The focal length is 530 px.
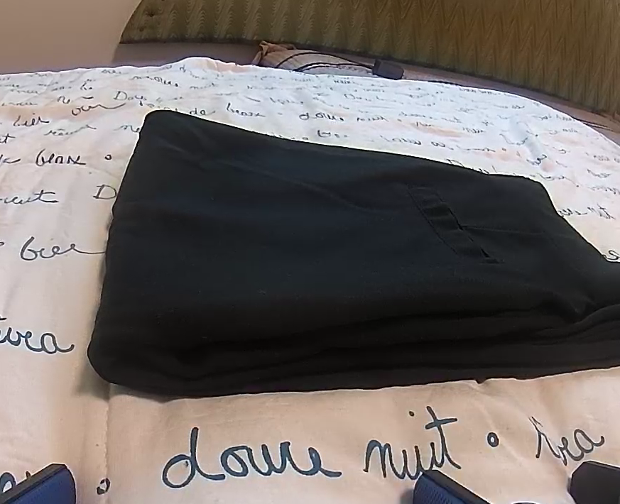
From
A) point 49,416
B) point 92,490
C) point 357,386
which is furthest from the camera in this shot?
point 357,386

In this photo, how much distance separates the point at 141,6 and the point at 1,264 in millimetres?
1383

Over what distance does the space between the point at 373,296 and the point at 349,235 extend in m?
0.06

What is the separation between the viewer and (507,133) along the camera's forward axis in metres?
0.62

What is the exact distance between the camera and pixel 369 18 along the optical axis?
5.054 ft

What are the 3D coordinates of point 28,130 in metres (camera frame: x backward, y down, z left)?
(-0.385, -0.109, 0.226)

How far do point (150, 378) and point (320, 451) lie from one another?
0.06 meters

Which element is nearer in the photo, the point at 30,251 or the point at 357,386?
the point at 357,386

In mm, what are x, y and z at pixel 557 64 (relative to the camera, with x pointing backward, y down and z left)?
(-1793, -753, -950)

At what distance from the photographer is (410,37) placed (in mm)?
1605

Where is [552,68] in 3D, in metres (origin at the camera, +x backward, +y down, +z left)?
(-1.800, -0.734, -0.929)

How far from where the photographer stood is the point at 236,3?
55.83 inches

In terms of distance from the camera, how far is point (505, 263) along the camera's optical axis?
24.1 cm

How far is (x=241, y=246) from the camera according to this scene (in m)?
0.21

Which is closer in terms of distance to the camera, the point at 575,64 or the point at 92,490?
the point at 92,490

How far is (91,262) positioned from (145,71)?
0.48 meters

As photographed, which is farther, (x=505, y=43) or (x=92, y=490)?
(x=505, y=43)

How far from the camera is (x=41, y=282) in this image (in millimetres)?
211

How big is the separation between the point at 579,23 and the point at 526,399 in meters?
2.06

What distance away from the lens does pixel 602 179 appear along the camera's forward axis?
531mm

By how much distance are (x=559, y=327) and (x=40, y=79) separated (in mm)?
616

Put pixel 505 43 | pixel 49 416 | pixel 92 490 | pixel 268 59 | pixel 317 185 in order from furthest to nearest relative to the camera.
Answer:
pixel 505 43
pixel 268 59
pixel 317 185
pixel 49 416
pixel 92 490

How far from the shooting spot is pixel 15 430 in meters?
0.14
